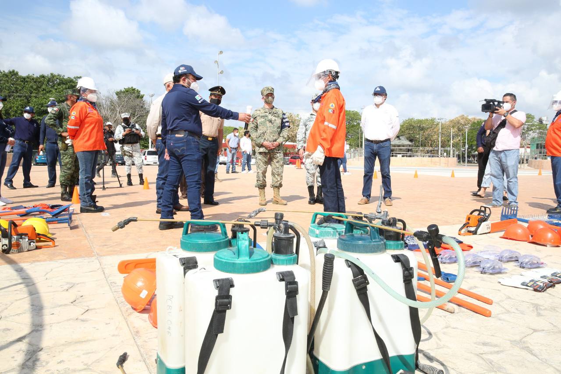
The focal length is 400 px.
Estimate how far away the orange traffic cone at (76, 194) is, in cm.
733.6
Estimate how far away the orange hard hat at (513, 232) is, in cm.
485.2
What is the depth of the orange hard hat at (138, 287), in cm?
257.2
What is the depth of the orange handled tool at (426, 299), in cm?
275.6
